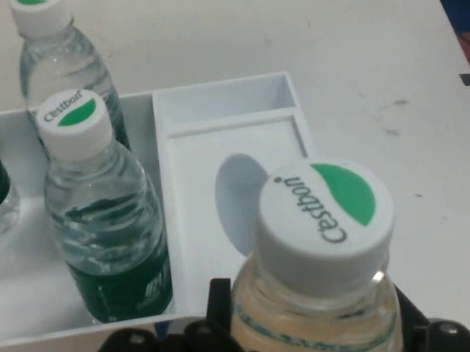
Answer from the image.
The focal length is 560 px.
Question: Which one is closer to the lens, the neighbour bottle at (317, 345) or the white cap at (72, 118), in this image? Return JSON.
Answer: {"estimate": "neighbour bottle"}

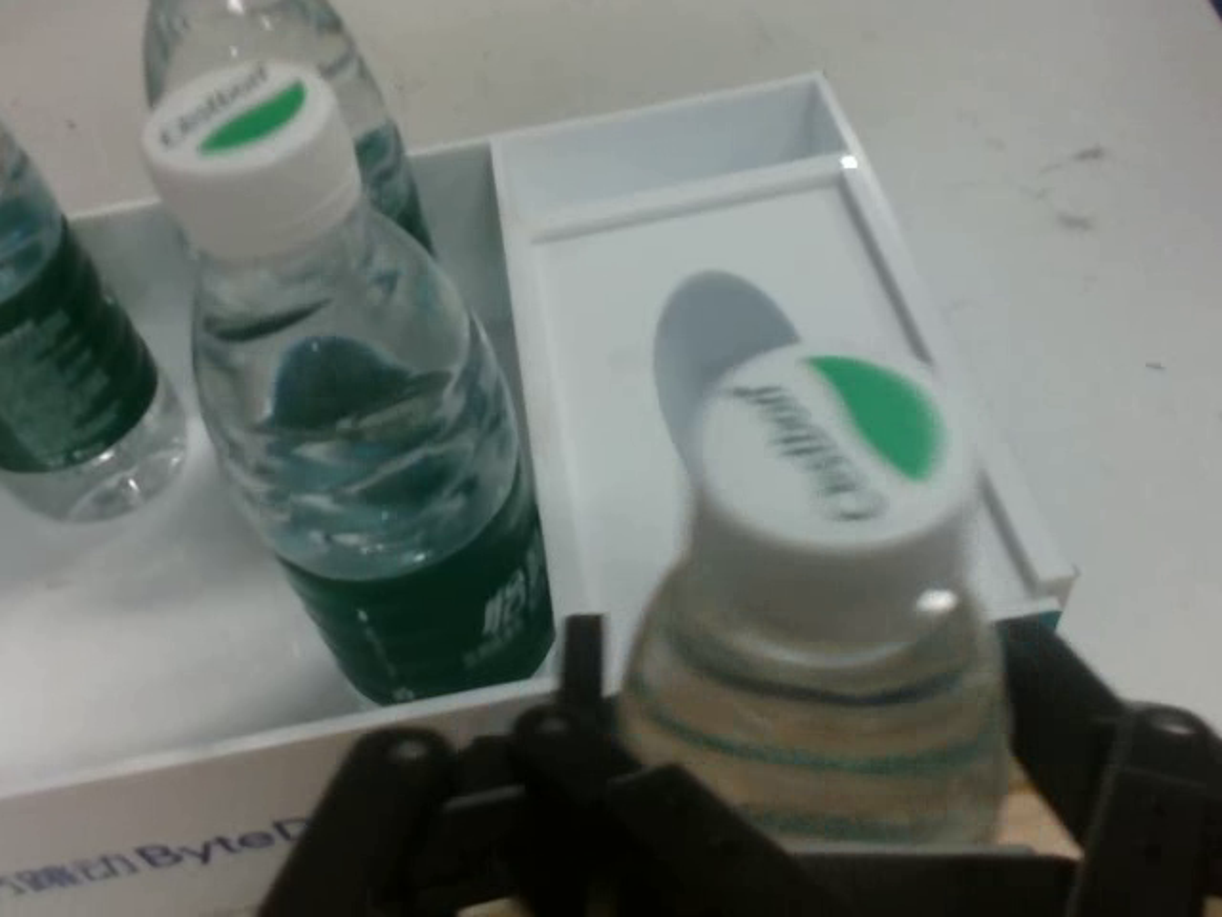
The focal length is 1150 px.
Question: Which one is closer to the lens, the white cap at (249, 144) or the neighbour bottle at (354, 396), in this image? Return JSON.
Answer: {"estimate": "white cap"}

